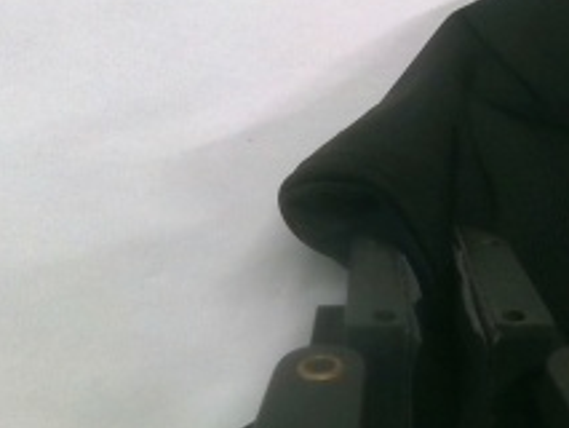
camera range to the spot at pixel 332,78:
14.2 cm
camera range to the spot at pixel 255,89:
13.7 cm
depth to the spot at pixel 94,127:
12.7 cm
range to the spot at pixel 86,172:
12.3 cm
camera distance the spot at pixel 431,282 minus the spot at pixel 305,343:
-2.7 cm
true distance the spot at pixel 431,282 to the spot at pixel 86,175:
7.3 cm
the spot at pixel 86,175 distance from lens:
12.3 cm
